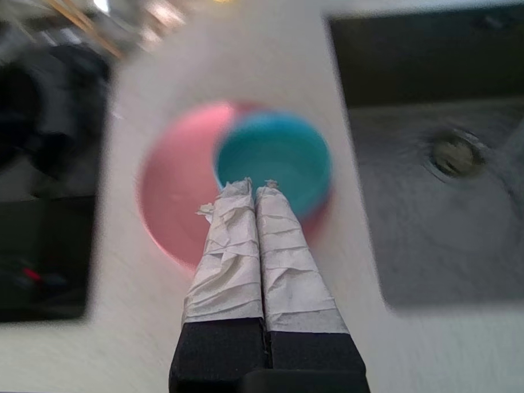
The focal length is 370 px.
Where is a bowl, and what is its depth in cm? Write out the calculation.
Location: (282, 154)
Edge pixels: (222, 139), (330, 178)
Span in the image = √((330 − 222)² + (178 − 139)²) = 115 px
True span ≈ 11.6 cm
Depth = focal length × true span ÷ span in the image = 370 × 11.6 ÷ 115 = 37.3 cm
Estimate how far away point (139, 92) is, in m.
0.49
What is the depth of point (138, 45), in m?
0.52
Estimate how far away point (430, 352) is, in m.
0.35
